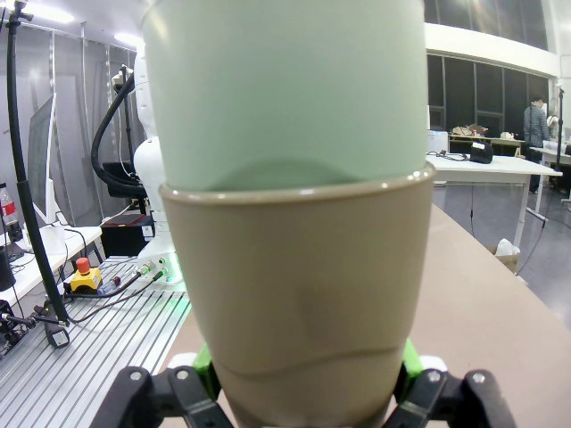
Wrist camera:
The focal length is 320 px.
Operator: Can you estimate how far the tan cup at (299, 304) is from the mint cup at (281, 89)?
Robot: About 4.3 cm.
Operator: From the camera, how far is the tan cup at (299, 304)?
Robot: About 6.5 cm.
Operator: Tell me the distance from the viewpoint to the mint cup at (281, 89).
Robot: About 5.3 cm.
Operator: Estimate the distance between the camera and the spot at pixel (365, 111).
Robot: About 5.6 cm.
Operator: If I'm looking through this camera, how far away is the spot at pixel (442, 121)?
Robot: About 561.2 cm.
